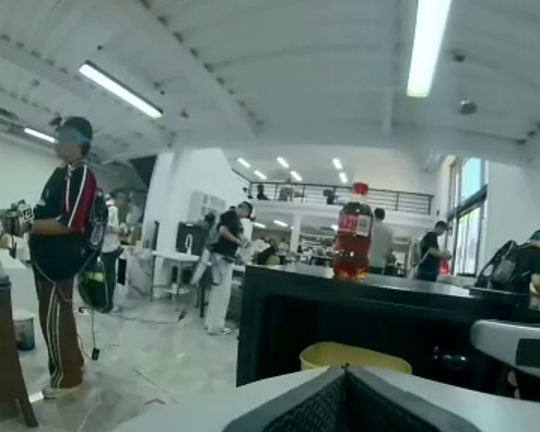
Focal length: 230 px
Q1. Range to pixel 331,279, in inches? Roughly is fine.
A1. 11 inches

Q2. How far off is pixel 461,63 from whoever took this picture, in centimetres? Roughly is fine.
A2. 137 centimetres

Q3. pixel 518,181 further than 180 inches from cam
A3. no

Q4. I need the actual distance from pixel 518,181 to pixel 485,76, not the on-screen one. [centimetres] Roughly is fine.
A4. 164 centimetres

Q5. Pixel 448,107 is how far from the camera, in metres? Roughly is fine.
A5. 1.92 metres

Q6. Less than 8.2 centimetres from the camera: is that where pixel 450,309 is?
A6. no

